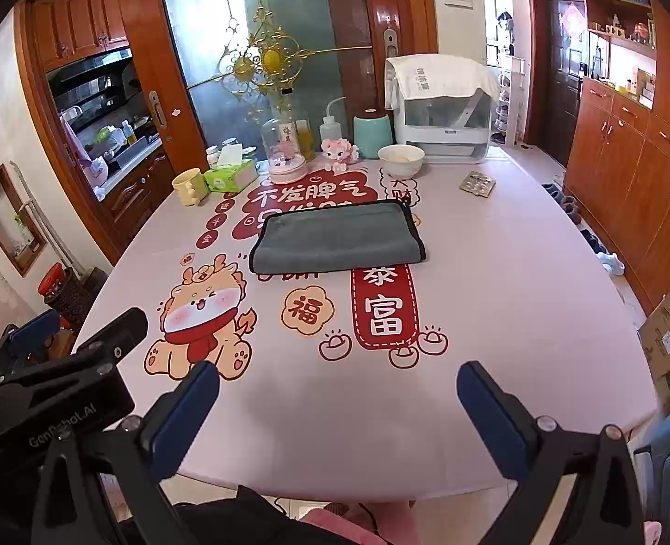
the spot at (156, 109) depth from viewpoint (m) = 0.759
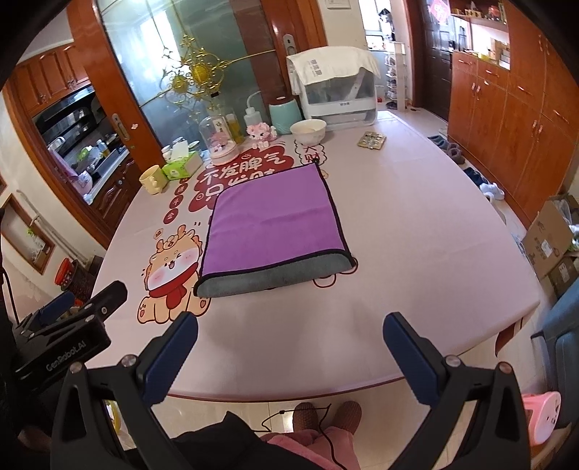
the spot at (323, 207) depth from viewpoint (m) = 0.467
